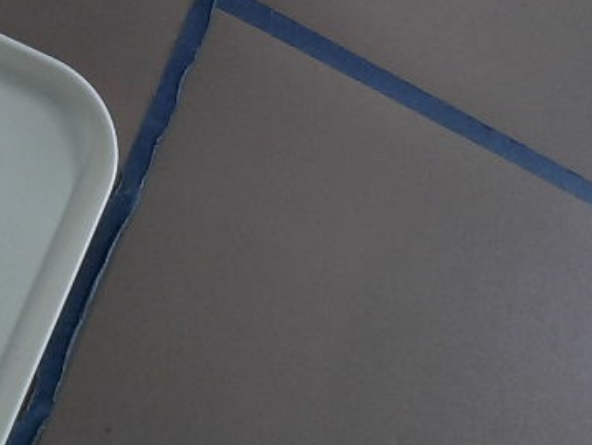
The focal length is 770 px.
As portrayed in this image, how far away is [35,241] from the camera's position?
25.8 cm

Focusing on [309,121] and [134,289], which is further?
[309,121]

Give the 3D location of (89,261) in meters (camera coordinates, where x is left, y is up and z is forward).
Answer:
(0.072, -0.014, 0.267)

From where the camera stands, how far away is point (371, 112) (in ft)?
1.035

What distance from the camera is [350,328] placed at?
0.311 m

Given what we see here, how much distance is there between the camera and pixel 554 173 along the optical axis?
13.95 inches

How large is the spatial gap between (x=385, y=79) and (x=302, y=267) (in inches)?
3.37

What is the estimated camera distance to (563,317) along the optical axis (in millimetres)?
355

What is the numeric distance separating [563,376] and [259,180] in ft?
0.555

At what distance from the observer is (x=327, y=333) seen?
1.007 feet

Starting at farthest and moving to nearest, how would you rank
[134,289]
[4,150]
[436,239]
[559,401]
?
[559,401]
[436,239]
[134,289]
[4,150]

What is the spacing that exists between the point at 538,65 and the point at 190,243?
18.2cm

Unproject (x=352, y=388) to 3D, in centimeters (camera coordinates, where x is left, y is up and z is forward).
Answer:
(-2.2, -6.6, 31.1)

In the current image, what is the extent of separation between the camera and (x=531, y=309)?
0.348 m

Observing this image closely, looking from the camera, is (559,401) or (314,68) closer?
(314,68)

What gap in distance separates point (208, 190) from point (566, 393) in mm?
190

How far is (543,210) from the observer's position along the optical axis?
35.2 centimetres

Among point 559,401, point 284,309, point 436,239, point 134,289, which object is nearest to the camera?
point 134,289

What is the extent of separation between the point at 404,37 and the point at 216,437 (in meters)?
0.178

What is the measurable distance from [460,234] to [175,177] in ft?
0.419

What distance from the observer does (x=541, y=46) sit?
35.2 centimetres

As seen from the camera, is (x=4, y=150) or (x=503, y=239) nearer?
(x=4, y=150)

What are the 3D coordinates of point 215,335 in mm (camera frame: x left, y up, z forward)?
(30, -42, 288)
